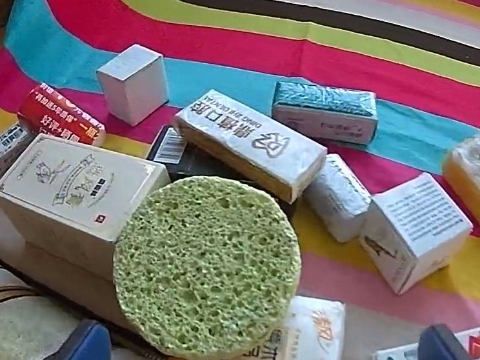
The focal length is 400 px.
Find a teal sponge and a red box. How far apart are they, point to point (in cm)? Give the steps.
Teal sponge: at (324, 110), depth ≈ 25.0 cm
Red box: at (59, 115), depth ≈ 22.1 cm
Gap in the image plane ≈ 16.8 cm
Depth gap = 25.0 − 22.1 = 2.9 cm
Total distance = √(gap in the image plane² + depth gap²) = √(16.8² + 2.9²) = 17.0 cm
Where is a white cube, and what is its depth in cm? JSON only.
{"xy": [133, 84], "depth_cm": 26.0}
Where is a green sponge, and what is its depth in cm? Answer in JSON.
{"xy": [204, 268], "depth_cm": 15.6}
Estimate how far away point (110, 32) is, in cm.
36.3
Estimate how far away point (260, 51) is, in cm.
34.2
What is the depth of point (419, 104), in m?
0.296
